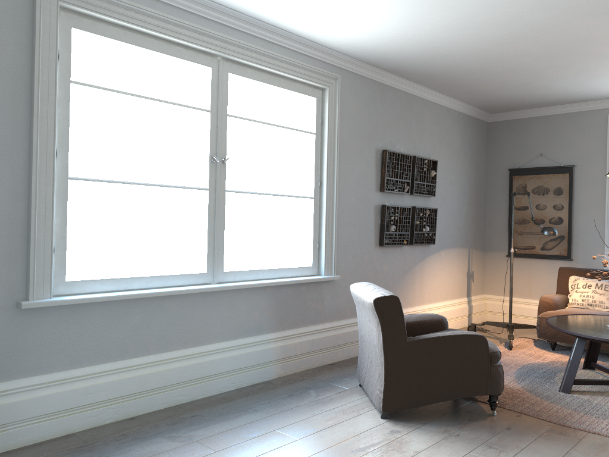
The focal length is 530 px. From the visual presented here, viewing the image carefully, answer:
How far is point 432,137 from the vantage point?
598 centimetres

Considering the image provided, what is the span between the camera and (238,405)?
3.53 m

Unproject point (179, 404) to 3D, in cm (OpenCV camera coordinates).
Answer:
(-84, 120, 353)

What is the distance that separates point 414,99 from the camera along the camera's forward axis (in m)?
5.69

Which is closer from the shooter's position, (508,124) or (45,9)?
(45,9)

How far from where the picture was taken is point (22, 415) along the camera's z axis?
281 cm

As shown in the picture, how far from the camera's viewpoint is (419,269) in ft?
19.1

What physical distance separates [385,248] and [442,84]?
185cm

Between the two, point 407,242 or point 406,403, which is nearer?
point 406,403

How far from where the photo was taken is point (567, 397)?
151 inches

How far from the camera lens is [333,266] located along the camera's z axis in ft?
15.4

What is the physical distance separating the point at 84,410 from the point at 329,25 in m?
3.13

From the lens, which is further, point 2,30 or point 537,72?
point 537,72

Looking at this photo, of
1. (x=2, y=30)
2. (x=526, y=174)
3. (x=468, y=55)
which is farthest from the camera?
(x=526, y=174)

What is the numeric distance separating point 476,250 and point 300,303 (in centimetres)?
333

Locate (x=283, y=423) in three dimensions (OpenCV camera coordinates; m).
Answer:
(-0.13, 1.22, 3.24)

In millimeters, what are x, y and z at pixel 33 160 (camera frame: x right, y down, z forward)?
(-1457, -344, 2830)

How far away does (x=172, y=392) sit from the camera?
3490 millimetres

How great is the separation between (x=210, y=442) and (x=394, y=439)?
1043 mm

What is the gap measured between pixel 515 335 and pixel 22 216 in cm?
532

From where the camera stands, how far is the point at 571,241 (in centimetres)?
628

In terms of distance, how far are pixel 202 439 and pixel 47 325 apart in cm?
107

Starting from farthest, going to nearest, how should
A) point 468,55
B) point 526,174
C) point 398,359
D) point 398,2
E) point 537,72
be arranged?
point 526,174 → point 537,72 → point 468,55 → point 398,2 → point 398,359
